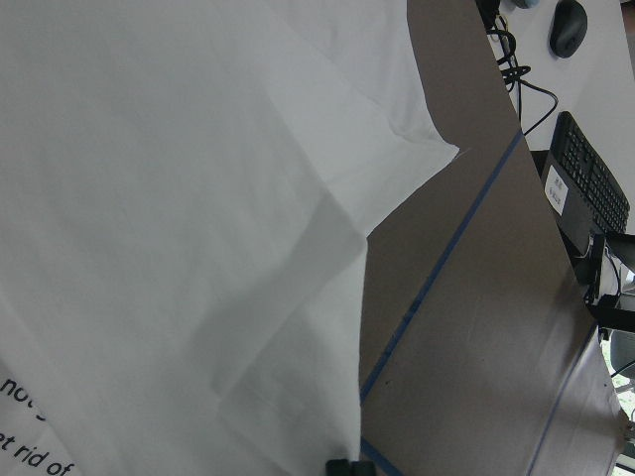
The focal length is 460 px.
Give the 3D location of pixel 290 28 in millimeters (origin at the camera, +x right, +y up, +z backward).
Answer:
(-19, 146, -317)

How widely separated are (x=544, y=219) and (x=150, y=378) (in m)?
0.548

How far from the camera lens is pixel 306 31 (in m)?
0.327

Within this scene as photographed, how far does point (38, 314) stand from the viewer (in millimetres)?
224

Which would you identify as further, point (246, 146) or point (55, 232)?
point (246, 146)

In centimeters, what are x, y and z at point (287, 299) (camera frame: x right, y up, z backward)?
(-1.7, -3.3, -25.7)

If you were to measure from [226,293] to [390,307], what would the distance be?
18.6 centimetres

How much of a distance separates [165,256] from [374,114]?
20.9 cm

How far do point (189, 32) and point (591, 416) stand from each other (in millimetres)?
904

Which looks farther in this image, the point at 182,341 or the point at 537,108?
the point at 537,108

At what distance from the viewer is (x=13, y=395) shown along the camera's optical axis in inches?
8.92

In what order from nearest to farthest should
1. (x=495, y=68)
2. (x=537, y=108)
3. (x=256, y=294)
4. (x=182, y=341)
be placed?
1. (x=182, y=341)
2. (x=256, y=294)
3. (x=495, y=68)
4. (x=537, y=108)

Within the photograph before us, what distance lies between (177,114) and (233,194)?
0.191ft

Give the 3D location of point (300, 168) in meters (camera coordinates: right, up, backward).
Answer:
(-0.013, 0.052, -0.330)

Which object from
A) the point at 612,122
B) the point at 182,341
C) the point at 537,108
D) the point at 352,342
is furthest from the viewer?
the point at 612,122

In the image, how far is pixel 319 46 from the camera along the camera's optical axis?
33.6cm

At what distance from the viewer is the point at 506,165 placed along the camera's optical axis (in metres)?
0.536

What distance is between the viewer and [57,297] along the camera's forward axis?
0.753ft

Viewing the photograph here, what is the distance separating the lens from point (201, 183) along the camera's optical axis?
0.280 m

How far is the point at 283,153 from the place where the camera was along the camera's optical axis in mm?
320

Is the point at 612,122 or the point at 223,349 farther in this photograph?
the point at 612,122

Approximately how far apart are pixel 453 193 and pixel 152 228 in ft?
1.036

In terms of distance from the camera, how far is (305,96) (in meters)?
0.330
